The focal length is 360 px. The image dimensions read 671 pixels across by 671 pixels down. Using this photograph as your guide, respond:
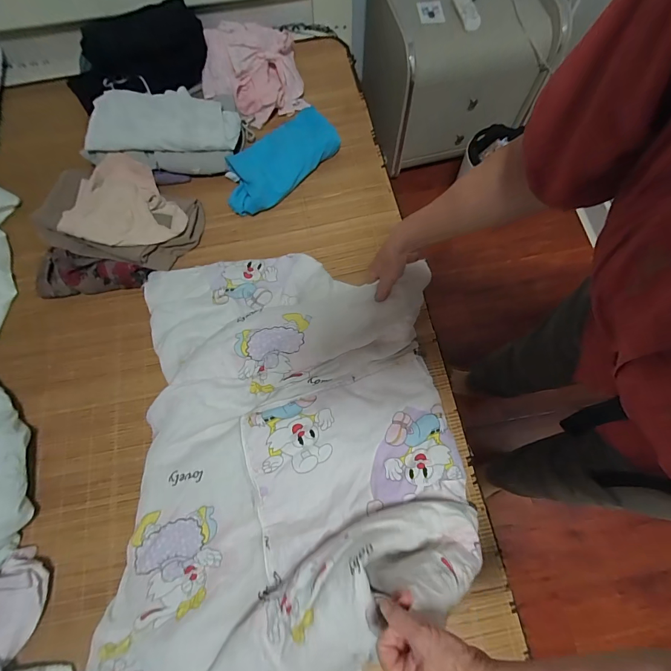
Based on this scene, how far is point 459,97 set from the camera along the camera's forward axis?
3.514 feet

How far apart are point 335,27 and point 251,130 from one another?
52.3 centimetres

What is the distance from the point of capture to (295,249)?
0.845 meters

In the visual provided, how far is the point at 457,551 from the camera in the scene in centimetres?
50.8

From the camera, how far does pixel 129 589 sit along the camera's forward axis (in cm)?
56.5

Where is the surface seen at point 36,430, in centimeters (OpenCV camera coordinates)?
(-58.5, 18.5, 70.0)

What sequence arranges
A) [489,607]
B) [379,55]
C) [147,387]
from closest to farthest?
1. [489,607]
2. [147,387]
3. [379,55]

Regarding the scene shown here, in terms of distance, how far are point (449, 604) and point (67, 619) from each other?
619 mm

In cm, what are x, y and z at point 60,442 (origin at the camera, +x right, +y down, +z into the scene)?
(-53.2, 20.6, 69.1)

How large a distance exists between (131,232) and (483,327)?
1.019 meters

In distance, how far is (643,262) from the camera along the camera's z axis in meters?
0.252

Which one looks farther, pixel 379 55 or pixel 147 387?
pixel 379 55

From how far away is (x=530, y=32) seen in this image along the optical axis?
3.304 feet

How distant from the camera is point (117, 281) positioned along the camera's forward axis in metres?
0.761

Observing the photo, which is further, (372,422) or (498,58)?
(498,58)

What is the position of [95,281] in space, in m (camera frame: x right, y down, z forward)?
(-0.520, -0.117, 0.775)

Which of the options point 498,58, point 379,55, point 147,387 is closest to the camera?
point 147,387

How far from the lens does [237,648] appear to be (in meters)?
0.518

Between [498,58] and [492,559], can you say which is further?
[498,58]

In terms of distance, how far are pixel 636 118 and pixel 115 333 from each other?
0.870 metres

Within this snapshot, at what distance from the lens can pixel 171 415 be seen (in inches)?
24.47

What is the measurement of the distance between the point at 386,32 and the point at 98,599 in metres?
1.588

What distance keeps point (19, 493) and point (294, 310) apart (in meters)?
0.574
